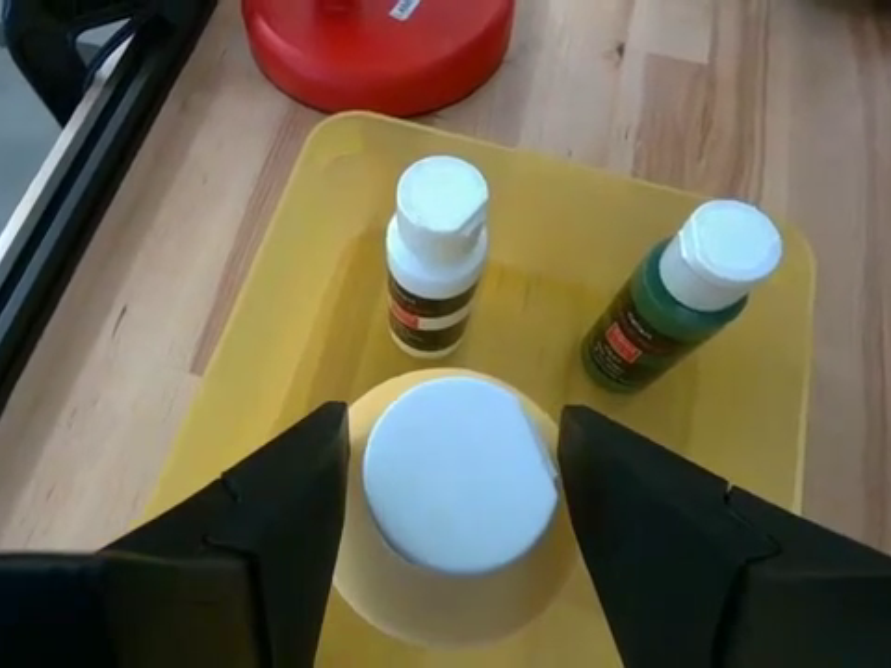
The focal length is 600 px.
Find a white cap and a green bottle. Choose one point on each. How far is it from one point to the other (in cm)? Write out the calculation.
White cap: at (721, 256), depth: about 16.6 cm
Green bottle: at (680, 299), depth: about 18.2 cm
Gap in the image plane: about 1.2 cm
Depth gap = 18.2 - 16.6 = 1.6 cm
Distance = sqrt(gap in the image plane^2 + depth gap^2) = sqrt(1.2^2 + 1.6^2) = 2.0 cm
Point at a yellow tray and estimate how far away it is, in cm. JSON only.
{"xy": [305, 355], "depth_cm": 26.2}
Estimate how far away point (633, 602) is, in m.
0.078
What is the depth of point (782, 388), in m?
0.199
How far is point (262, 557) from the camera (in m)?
0.061
